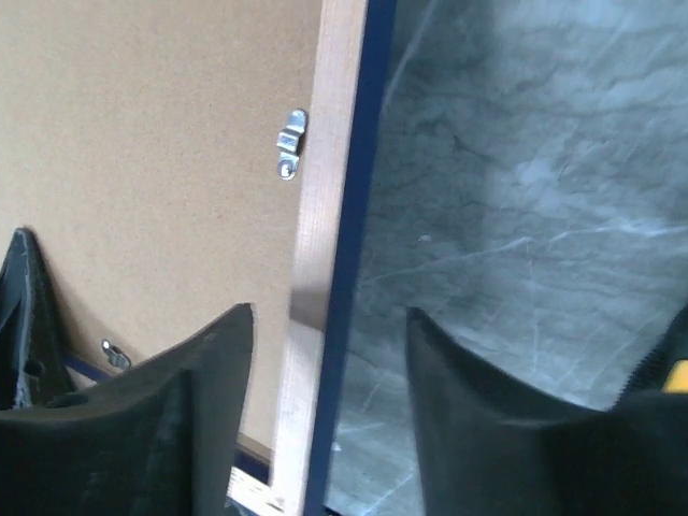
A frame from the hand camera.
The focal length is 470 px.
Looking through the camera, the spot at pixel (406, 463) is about 0.294 m away.
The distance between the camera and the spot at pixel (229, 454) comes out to 0.119 m.
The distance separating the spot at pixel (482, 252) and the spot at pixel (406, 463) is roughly 0.159 m.
